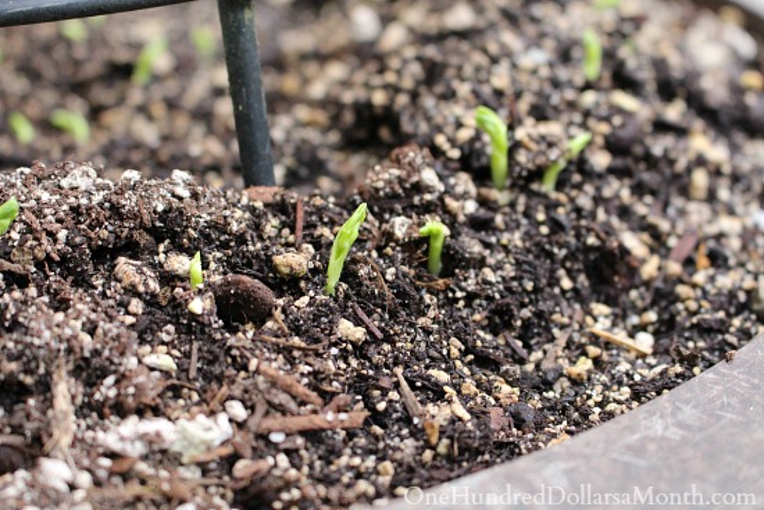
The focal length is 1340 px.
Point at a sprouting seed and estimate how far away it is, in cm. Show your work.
Pixel: (343, 248)
Edge pixels: (325, 291), (363, 203)
Size in the image = √((363 − 325)² + (291 − 203)²) = 96 px
Real size ≈ 2.6 cm
Distance from the camera = focal length × real size / size in the image = 1340 × 2.6 / 96 = 36.3 cm
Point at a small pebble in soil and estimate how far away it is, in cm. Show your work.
Pixel: (242, 299)
Edge pixels: (213, 291), (272, 307)
Size in the image = √((272 − 213)² + (307 − 291)²) = 61 px
Real size ≈ 1.6 cm
Distance from the camera = focal length × real size / size in the image = 1340 × 1.6 / 61 = 35.1 cm
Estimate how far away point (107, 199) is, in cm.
36.7
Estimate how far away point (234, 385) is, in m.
0.341
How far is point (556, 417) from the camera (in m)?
0.365
